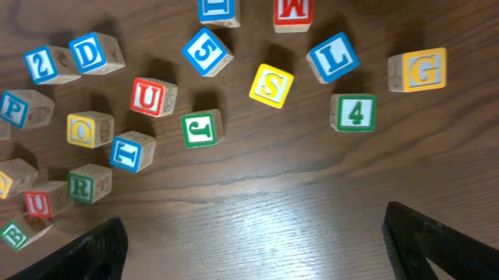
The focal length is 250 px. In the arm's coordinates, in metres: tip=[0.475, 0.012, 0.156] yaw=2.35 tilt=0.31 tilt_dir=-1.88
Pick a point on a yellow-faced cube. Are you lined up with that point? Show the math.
Yellow-faced cube: pixel (273, 82)
Where the gripper would land: (271, 148)
Offset right in the picture ≈ 0.002 m
Offset up in the picture ≈ 0.062 m
Picture right, in the arm's axes = (cos(yaw), sin(yaw)) = (cos(2.35), sin(2.35)) = (-0.703, 0.711)
Picture up, in the arm's axes = (-sin(yaw), cos(yaw)) = (-0.711, -0.703)
Move = offset right × picture right + offset up × picture up = 0.002 × (-0.703, 0.711) + 0.062 × (-0.711, -0.703) = (-0.045, -0.042) m
Target = tip + move = (0.475, 0.012) + (-0.045, -0.042) = (0.430, -0.030) m
Length of the move = √((-0.045)² + (-0.042)²) = 0.062 m
Lined up (within 0.02 m)? 0.062 ≥ 0.02, so no
